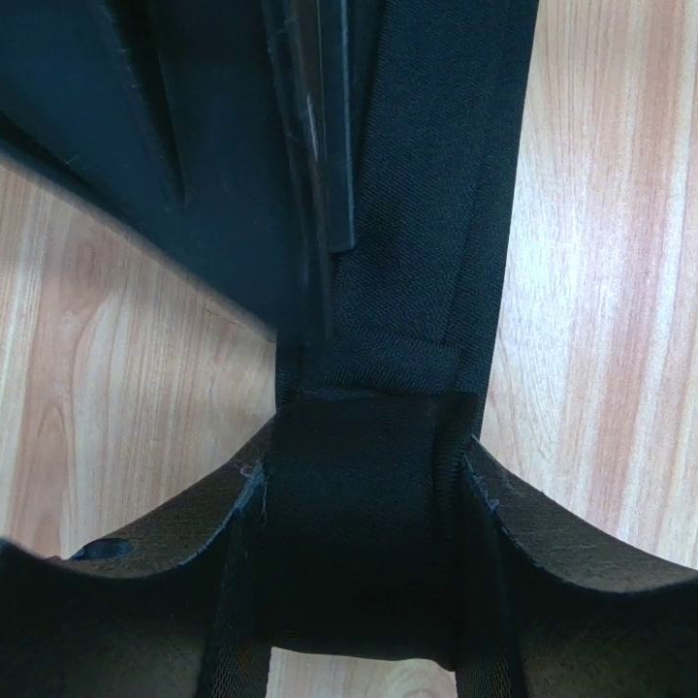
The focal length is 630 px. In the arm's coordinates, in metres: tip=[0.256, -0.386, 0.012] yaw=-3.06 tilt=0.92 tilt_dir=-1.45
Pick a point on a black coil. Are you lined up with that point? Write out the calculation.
Black coil: at (367, 537)
Spot straight below the gripper: (366, 435)
Offset right in the image ≈ 0.002 m
Offset up in the image ≈ -0.015 m
Image right, in the arm's axes = (cos(yaw), sin(yaw)) = (cos(-3.06), sin(-3.06)) = (-0.997, -0.082)
Image up, in the arm's axes = (-sin(yaw), cos(yaw)) = (0.082, -0.997)
Move = offset right × image right + offset up × image up = 0.002 × (-0.997, -0.082) + (-0.015) × (0.082, -0.997) = (-0.003, 0.015) m
Target = tip + move = (0.256, -0.386) + (-0.003, 0.015) = (0.253, -0.371) m
Length of the move = √((-0.003)² + 0.015²) = 0.015 m
Lined up (within 0.02 m)? 0.015 < 0.02, so yes
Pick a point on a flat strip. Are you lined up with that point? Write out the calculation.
Flat strip: at (425, 219)
Spot straight below the gripper: (366, 435)
Offset right in the image ≈ 0.013 m
Offset up in the image ≈ 0.052 m
Image right, in the arm's axes = (cos(yaw), sin(yaw)) = (cos(-3.06), sin(-3.06)) = (-0.997, -0.082)
Image up, in the arm's axes = (-sin(yaw), cos(yaw)) = (0.082, -0.997)
Move = offset right × image right + offset up × image up = 0.013 × (-0.997, -0.082) + 0.052 × (0.082, -0.997) = (-0.009, -0.053) m
Target = tip + move = (0.256, -0.386) + (-0.009, -0.053) = (0.247, -0.439) m
Length of the move = √((-0.009)² + (-0.053)²) = 0.054 m
Lined up (within 0.02 m)? 0.054 ≥ 0.02, so no
